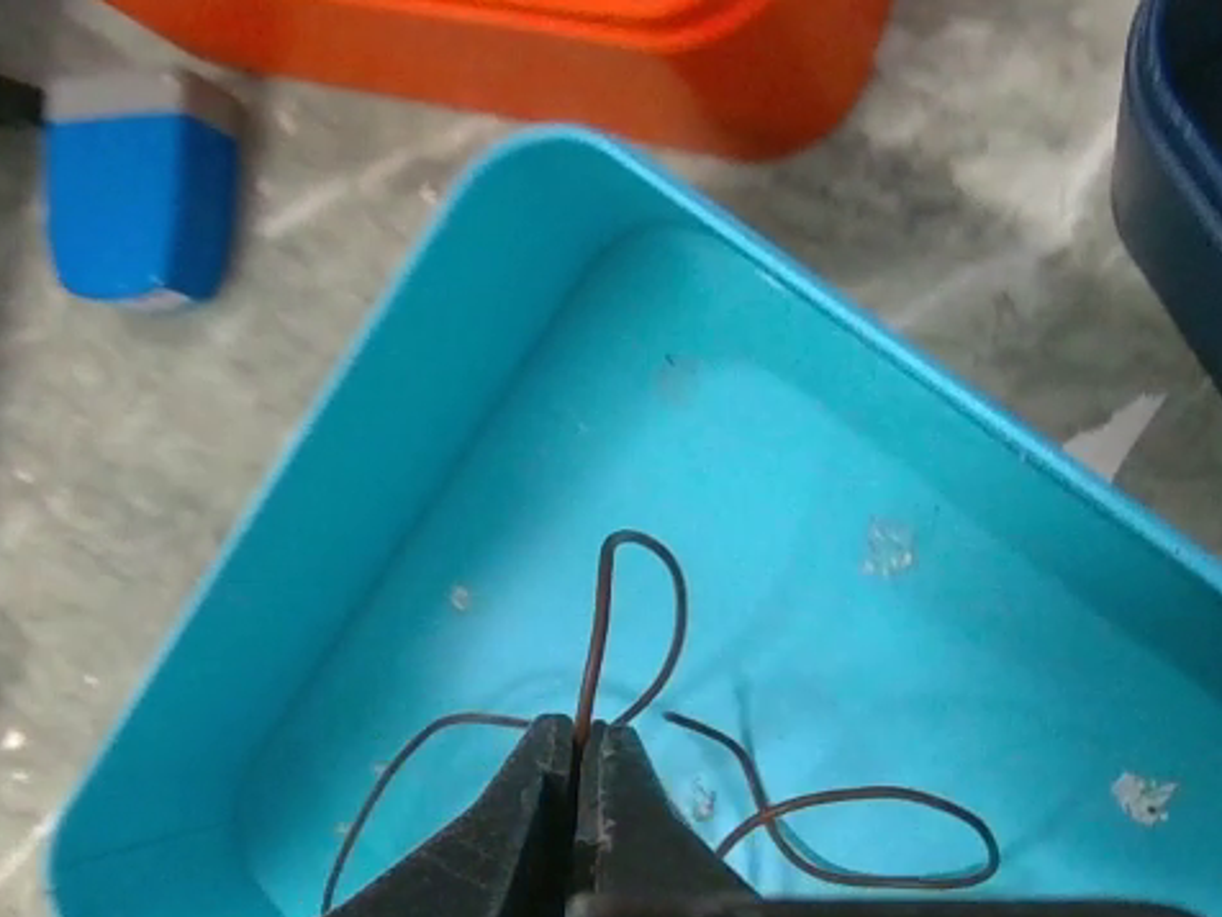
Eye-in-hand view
Do you know how wide the blue eraser is in cm? Number only.
Answer:
4.5
Of the blue eraser and the orange tray, which is a longer way from the camera?
Answer:
blue eraser
I'd like to know the distance between the orange tray at (697, 75) and the blue eraser at (137, 127). In cm, please. Number only.
Answer:
14.6
